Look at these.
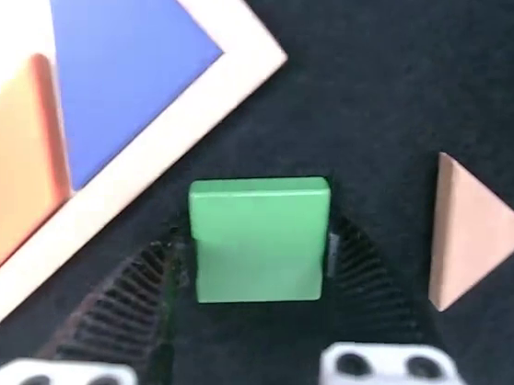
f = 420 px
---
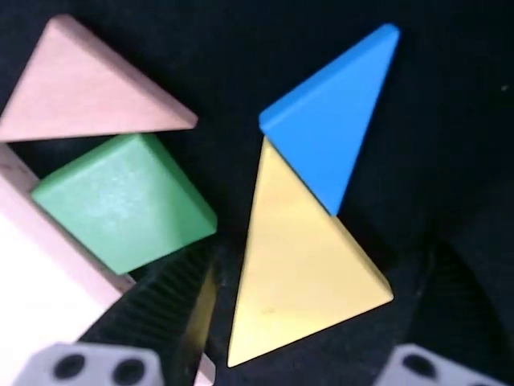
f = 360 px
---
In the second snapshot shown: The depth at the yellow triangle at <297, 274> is 109 millimeters.
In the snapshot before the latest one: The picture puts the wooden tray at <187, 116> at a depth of 120 millimeters.
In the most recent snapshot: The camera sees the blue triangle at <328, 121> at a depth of 80 millimeters.
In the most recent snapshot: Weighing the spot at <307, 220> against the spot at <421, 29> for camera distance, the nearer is the spot at <421, 29>.
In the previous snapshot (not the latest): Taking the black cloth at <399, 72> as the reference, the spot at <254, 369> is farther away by 43 millimeters.
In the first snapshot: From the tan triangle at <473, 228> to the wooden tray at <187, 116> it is 97 millimeters.
